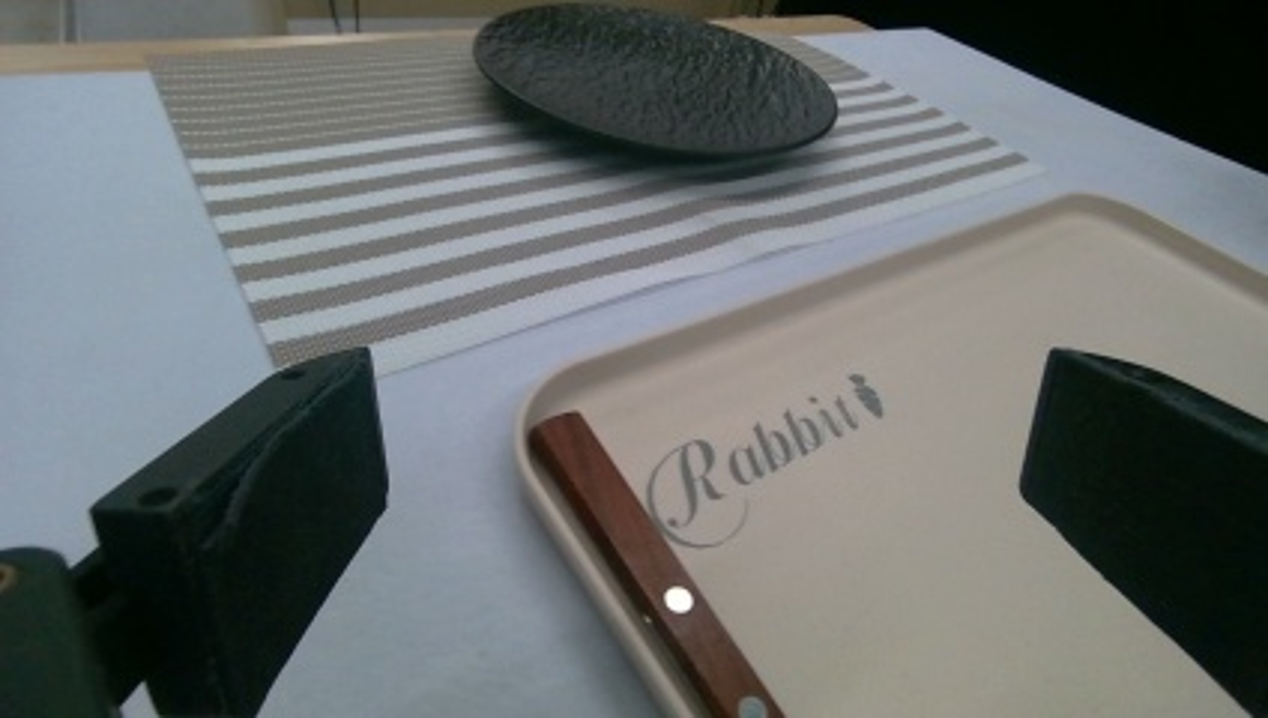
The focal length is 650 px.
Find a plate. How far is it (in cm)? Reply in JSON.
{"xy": [650, 79], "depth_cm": 39.4}
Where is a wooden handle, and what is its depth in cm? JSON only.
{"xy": [653, 578], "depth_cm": 15.3}
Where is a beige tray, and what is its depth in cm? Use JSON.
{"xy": [910, 602], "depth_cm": 17.2}
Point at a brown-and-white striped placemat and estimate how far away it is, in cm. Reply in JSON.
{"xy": [429, 222], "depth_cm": 26.6}
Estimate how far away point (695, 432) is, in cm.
20.2
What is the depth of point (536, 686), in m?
0.14
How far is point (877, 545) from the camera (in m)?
0.18
